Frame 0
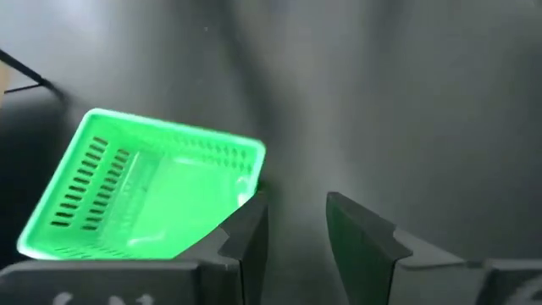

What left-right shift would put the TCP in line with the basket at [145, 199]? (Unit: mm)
Best guess: 126mm left.
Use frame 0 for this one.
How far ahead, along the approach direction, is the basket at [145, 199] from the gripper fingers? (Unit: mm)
Estimated 121mm.
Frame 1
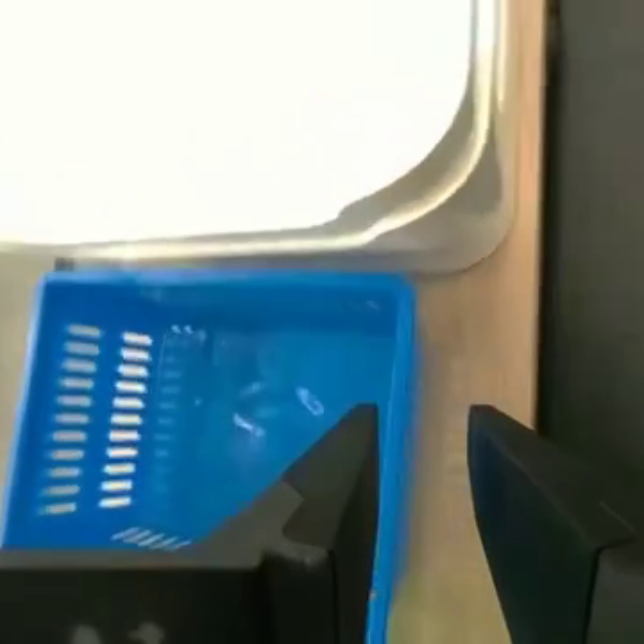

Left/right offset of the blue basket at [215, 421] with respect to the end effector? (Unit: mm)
About 76mm left.
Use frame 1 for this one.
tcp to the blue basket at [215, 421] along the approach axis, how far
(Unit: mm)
116mm along the approach axis.
